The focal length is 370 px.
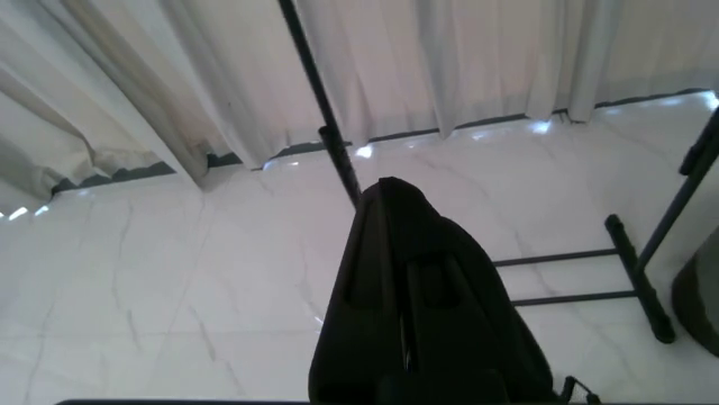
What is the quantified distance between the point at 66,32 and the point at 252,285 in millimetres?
1148

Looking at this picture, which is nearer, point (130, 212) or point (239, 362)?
point (239, 362)

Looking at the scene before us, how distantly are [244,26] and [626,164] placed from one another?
1502 millimetres

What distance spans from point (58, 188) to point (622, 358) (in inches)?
114.85

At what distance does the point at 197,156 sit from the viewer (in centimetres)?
187.3

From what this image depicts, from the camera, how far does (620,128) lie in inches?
56.24

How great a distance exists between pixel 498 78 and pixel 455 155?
1.165 ft

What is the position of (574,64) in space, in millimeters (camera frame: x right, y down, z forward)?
(810, -523, 1351)

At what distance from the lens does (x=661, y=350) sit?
0.954 meters

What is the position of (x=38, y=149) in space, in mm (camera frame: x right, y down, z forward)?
(-1778, -307, 1990)

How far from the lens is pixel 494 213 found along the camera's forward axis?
4.425 ft

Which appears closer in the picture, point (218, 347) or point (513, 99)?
point (218, 347)

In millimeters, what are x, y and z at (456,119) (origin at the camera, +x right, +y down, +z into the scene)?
(436, -374, 1612)

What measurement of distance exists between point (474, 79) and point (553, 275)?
32.71 inches

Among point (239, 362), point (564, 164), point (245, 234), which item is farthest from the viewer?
point (245, 234)

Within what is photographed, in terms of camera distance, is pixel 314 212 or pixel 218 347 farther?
pixel 314 212

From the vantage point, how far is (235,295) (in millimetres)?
1420

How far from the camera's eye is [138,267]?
1.650 meters

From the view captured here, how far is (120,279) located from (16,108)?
1.023 m

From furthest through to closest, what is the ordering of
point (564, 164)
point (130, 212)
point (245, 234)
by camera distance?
point (130, 212) > point (245, 234) > point (564, 164)

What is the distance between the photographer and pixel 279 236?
1.548 metres

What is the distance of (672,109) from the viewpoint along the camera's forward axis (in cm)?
141.8

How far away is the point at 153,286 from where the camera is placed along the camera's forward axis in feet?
5.106
